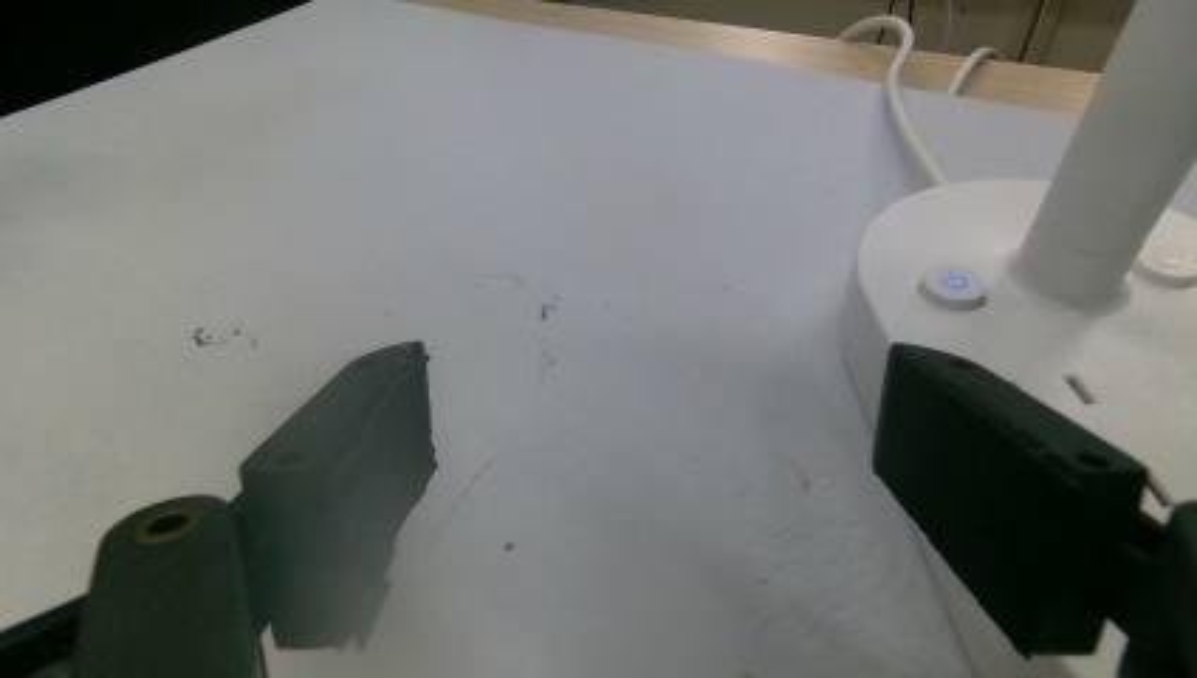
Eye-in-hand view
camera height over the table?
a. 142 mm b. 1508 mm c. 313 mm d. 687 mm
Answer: a. 142 mm
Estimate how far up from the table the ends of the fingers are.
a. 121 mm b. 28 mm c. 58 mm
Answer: c. 58 mm
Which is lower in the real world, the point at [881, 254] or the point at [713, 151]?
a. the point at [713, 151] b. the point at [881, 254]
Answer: a. the point at [713, 151]
